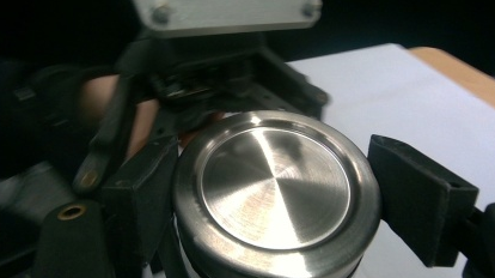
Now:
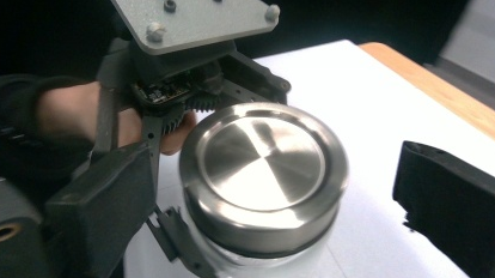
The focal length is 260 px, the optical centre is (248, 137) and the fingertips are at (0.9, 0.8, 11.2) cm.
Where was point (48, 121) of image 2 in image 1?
[87, 109]
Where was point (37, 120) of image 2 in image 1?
[77, 107]
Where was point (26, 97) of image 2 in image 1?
[72, 85]
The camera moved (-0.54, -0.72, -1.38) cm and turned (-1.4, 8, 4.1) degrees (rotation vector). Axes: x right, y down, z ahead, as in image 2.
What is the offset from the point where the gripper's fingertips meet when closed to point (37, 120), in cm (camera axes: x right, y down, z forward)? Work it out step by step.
Match in image 1: (77, 107)
Lens distortion: small
Without the rotation = (77, 107) rotated by (1.4, -8, -4.1) degrees = (16, 112)
Parallax in x = 16 - 37 = -21 px
Pixels from centre = 16 - 248 = -232 px
Depth = (focal length * move right - pixels from centre * move ahead) / parallax = (260 * (-0.54) - (-232) * (-1.38)) / (-21) = (-140.4 - 320.16) / (-21) = -460.56 / (-21) = 21.9 cm
Right of the camera ~ -18.0 cm
Down from the camera ~ -1.4 cm
From the fingertips = (right, down, depth) - fingertips = (-18.0, -1.4, 21.9) - (0.9, 0.8, 11.2) = (-18.9, -2.2, 10.7) cm
Between the fingers? no
